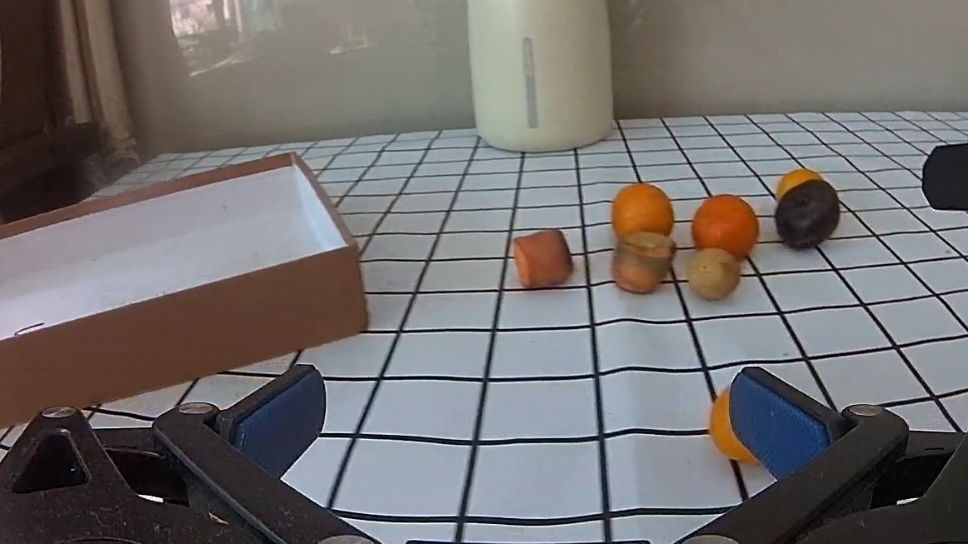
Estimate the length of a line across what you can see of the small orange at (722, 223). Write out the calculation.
Physical size ~ 3.8 cm
Endpoints: (693, 216), (758, 232)
Size in the image = sqrt((758 - 693)**2 + (232 - 216)**2) = 67 px
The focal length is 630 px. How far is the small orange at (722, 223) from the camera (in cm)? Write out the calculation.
Depth = focal length * physical size / size in the image = 630 * 3.8 / 67 = 35.7 cm
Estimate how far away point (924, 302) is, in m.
0.277
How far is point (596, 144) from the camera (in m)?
0.574
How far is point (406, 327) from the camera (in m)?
0.303
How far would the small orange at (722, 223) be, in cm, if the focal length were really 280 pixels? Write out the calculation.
Depth = focal length * physical size / size in the image = 280 * 3.8 / 67 = 15.9 cm
